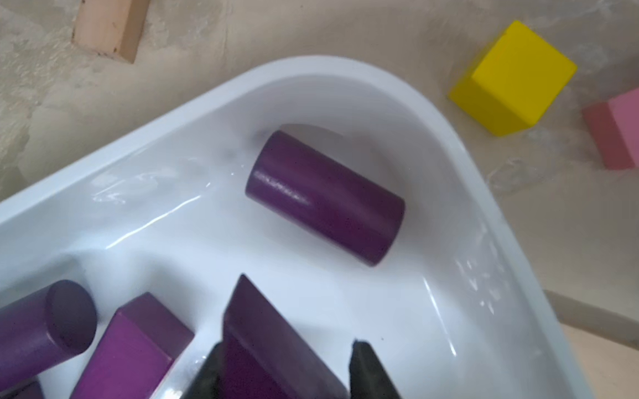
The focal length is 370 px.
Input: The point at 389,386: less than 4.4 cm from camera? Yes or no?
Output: No.
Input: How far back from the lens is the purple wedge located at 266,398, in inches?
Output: 3.4
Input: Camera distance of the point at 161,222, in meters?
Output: 0.177
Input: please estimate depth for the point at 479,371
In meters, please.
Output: 0.180
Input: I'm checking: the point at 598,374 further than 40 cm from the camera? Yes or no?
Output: No.
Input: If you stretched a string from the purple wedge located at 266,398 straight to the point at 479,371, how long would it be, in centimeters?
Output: 12.9
